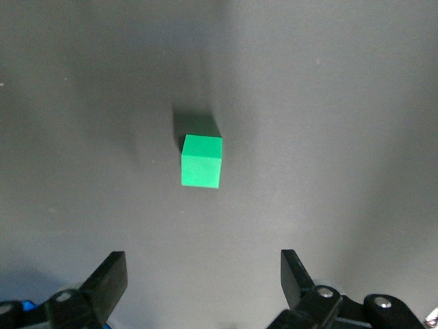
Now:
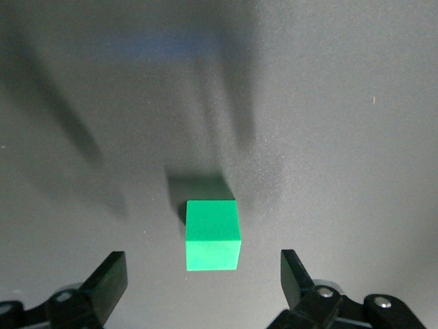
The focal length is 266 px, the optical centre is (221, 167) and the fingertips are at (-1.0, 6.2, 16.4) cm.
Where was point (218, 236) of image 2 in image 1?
[205, 153]
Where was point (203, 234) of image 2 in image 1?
[194, 152]
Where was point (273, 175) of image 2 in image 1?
[250, 117]
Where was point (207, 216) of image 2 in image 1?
[199, 143]
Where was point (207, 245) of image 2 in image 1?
[196, 160]
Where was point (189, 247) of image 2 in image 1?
[184, 161]
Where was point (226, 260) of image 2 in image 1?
[210, 176]
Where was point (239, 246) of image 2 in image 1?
[220, 164]
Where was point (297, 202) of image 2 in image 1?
[269, 144]
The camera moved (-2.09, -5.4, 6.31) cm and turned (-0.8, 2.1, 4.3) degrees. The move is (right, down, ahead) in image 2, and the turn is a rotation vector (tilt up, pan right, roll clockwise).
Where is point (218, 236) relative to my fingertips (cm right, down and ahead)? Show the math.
Same point in image 1: (205, 153)
Lens distortion: small
With the camera's turn undone = (205, 153) rotated by (0.8, -2.1, -4.3) degrees = (194, 151)
Shift in y = 151 − 236 = -85 px
Pixels from centre = 151 − 167 = -16 px
Depth = (focal length × move down − pixels from centre × move ahead) ÷ shift = (266 × (-5.4) − (-16) × 6.31) ÷ (-85) = (-1436.4 − (-100.96)) ÷ (-85) = -1335.44 ÷ (-85) = 15.7 cm
Right of the camera = (x − centre x) × depth ÷ focal length = (218 − 221) × 15.7 ÷ 266 = -0.2 cm
Down from the camera = (y − centre y) × depth ÷ focal length = (236 − 167) × 15.7 ÷ 266 = 4.1 cm
From the fingertips = (right, down, depth) − fingertips = (-0.2, 4.1, 15.7) − (-1.0, 6.2, 16.4) = (0.8, -2.1, -0.7) cm
Between the fingers? no
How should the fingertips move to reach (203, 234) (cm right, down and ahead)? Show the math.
Same point in image 1: (194, 152)
Lens distortion: small
With the camera's turn undone = (194, 152) rotated by (0.8, -2.1, -4.3) degrees = (183, 151)
Shift in y = 151 − 234 = -83 px
Pixels from centre = 151 − 167 = -16 px
Depth = (focal length × move down − pixels from centre × move ahead) ÷ shift = (266 × (-5.4) − (-16) × 6.31) ÷ (-83) = (-1436.4 − (-100.96)) ÷ (-83) = -1335.44 ÷ (-83) = 16.1 cm
Right of the camera = (x − centre x) × depth ÷ focal length = (203 − 221) × 16.1 ÷ 266 = -1.1 cm
Down from the camera = (y − centre y) × depth ÷ focal length = (234 − 167) × 16.1 ÷ 266 = 4.1 cm
From the fingertips = (right, down, depth) − fingertips = (-1.1, 4.1, 16.1) − (-1.0, 6.2, 16.4) = (-0.1, -2.1, -0.3) cm
Between the fingers? no
